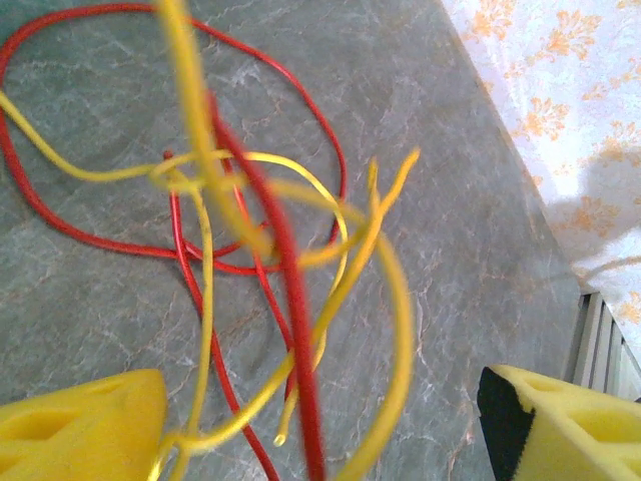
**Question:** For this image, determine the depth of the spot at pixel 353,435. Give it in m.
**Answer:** 0.189 m

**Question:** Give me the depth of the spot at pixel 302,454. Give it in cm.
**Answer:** 16.8 cm

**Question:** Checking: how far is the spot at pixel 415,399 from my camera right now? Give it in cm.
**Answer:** 22.6 cm

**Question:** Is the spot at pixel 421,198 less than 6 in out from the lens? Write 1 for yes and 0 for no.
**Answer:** 0

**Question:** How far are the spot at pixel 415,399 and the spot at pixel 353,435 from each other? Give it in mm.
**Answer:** 54 mm

